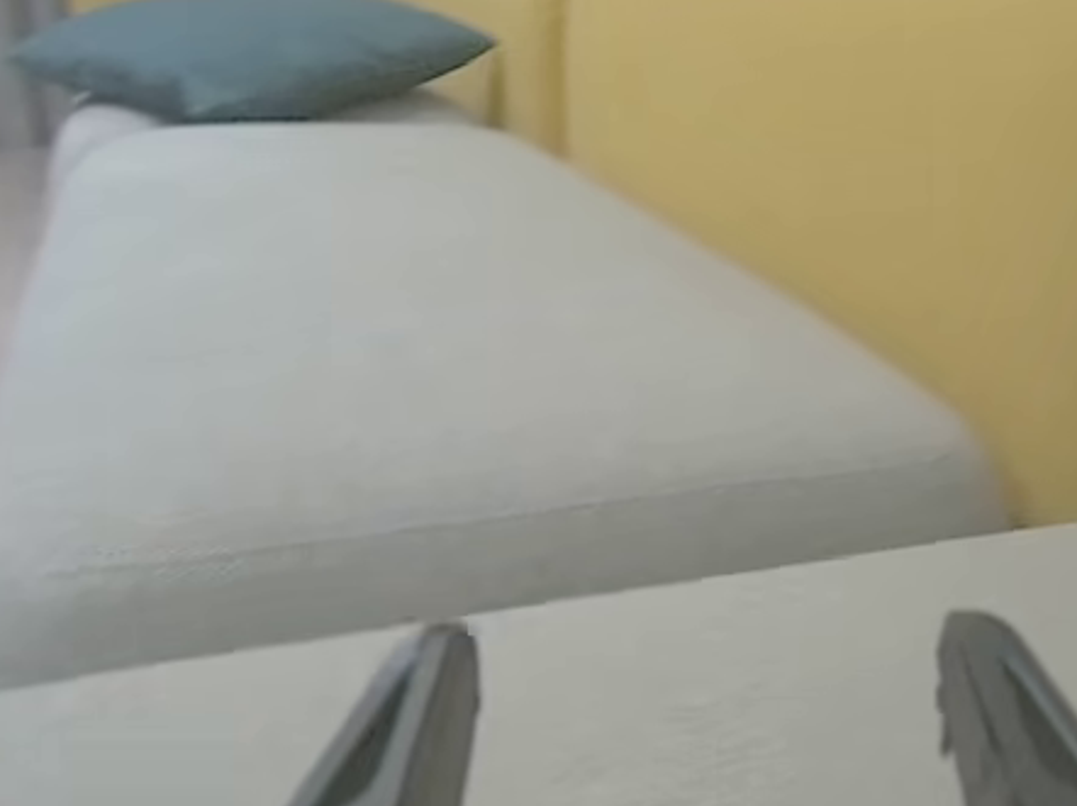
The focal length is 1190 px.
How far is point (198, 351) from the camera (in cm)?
67.2
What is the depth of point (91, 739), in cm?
34.5
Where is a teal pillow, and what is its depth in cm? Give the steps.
Location: (274, 52)
Edges: (15, 49), (486, 49)
Apparent span = 486 - 15 = 471 px
Physical span ≈ 63.5 cm
Depth = focal length * physical span / apparent span = 1190 * 63.5 / 471 = 160.4 cm
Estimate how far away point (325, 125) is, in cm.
140.5
